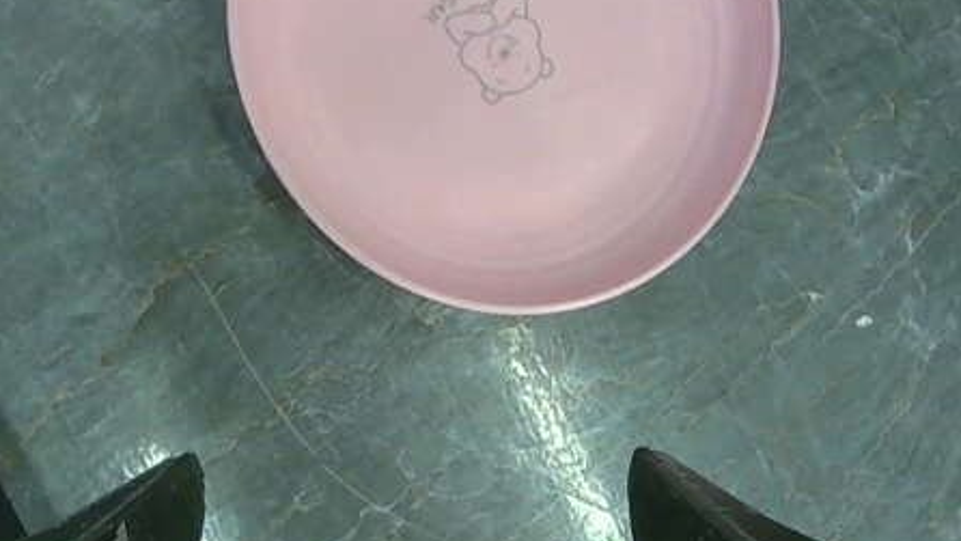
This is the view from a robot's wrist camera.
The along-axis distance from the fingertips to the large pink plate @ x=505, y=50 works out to 21.0 centimetres.
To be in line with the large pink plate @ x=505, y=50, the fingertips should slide 3.2 centimetres right.
